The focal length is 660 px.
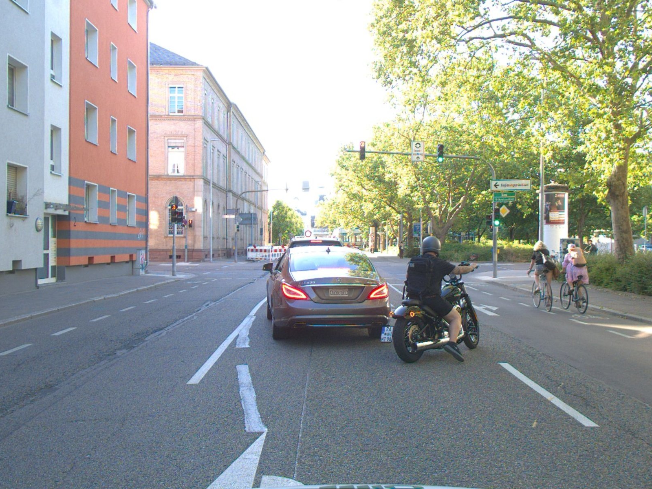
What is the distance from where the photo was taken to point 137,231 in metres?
29.7

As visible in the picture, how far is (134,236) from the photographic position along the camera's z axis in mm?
29309

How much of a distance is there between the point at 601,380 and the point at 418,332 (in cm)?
228

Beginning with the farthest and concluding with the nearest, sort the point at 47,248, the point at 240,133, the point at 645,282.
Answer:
the point at 240,133 > the point at 47,248 > the point at 645,282

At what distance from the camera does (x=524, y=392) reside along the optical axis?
682 cm

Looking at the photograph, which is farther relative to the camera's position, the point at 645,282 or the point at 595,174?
the point at 595,174

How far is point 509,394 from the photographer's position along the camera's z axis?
22.7 feet

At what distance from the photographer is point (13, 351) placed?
9.71 metres

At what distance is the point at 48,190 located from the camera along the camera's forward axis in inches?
798

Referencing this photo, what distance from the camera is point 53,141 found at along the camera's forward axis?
838 inches

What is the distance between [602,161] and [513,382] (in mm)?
14952

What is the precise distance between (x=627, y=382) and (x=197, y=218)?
42.9 metres

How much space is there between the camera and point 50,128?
66.8 feet

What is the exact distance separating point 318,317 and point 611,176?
1516cm

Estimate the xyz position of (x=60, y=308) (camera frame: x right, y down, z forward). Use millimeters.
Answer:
(-6153, 1408, 15396)

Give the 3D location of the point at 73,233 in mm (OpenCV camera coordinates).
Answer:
(-8447, -340, 22126)

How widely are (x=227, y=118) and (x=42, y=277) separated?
136 ft

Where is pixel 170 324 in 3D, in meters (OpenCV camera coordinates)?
(-3.02, 1.48, 12.87)

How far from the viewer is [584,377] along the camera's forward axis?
25.3 feet

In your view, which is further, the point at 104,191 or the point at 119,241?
the point at 119,241

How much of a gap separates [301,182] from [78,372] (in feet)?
145

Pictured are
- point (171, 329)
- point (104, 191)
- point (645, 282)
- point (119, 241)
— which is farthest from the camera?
point (119, 241)
